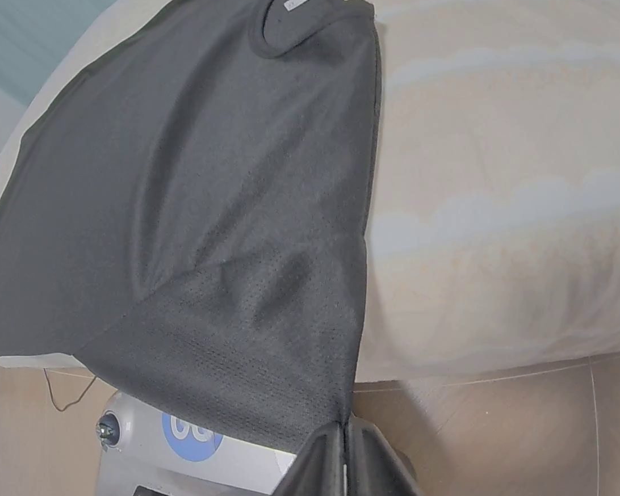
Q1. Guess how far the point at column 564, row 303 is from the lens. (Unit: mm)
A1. Approximately 86 mm.

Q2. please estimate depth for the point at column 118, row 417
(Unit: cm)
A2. The depth is 31.3 cm.

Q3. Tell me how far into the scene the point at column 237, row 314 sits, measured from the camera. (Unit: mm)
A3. 123 mm from the camera.

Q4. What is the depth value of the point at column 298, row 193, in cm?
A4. 12.4 cm or so.

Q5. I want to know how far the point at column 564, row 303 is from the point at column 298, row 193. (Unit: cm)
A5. I get 11.6 cm.

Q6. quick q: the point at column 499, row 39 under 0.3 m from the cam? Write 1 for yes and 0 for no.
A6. 1

